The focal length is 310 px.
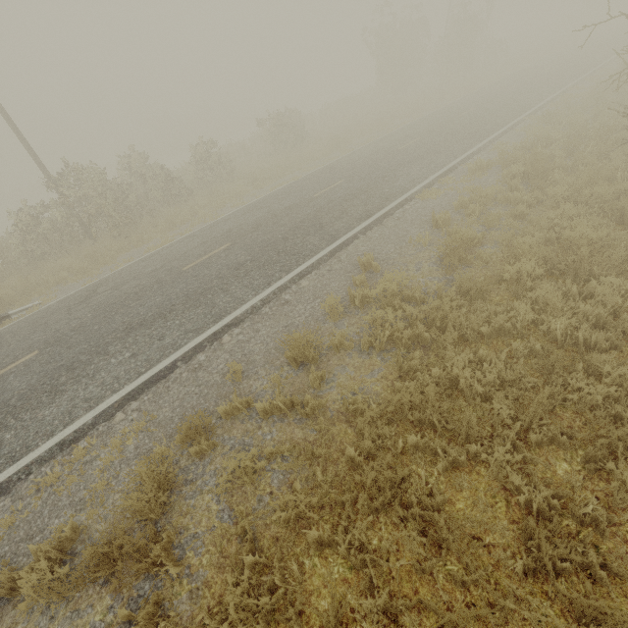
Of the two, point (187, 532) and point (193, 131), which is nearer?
point (187, 532)

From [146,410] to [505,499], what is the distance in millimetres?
5522

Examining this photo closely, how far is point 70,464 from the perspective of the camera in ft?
16.6

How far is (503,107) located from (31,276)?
24097mm

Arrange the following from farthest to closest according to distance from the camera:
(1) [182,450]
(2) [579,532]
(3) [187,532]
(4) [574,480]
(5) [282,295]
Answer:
(5) [282,295], (1) [182,450], (3) [187,532], (4) [574,480], (2) [579,532]

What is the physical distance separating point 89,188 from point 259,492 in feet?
54.9

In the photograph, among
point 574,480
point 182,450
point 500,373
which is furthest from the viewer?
point 182,450

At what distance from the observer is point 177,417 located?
208 inches

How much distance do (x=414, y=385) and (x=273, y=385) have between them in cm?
229

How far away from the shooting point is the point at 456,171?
1135 cm

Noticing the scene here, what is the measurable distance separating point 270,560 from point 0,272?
1785cm

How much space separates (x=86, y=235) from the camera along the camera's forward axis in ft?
52.1

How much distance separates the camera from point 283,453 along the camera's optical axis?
4.28 m

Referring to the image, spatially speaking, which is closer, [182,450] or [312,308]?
[182,450]

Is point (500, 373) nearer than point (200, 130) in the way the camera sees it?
Yes

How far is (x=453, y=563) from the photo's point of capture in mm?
3102

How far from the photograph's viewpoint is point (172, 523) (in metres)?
3.91

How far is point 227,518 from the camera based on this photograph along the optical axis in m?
3.83

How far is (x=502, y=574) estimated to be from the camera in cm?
294

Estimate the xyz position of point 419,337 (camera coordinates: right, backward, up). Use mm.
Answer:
(1790, -5328, -391)
